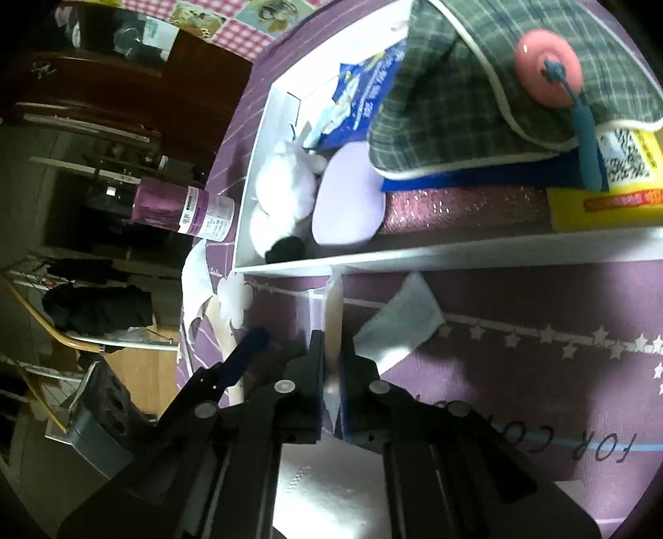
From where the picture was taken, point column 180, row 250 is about 114.2 inches away.
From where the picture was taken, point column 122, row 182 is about 54.5 inches away.
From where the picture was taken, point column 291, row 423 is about 2.6 inches away.
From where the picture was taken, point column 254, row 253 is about 7.4 inches away.
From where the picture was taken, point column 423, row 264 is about 3.9 inches away.
